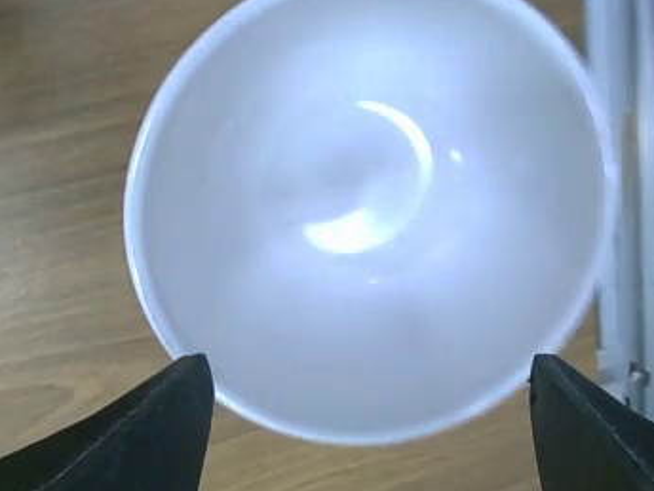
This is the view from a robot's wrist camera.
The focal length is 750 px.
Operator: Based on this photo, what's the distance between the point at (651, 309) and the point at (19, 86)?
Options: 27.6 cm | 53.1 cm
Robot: 27.6 cm
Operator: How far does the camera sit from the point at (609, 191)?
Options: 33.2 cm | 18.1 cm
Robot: 18.1 cm
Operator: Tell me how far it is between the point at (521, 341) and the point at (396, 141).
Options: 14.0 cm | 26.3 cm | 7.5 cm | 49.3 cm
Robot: 7.5 cm
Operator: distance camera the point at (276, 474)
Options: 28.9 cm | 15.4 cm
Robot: 28.9 cm
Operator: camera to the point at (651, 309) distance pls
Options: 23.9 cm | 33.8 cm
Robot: 33.8 cm
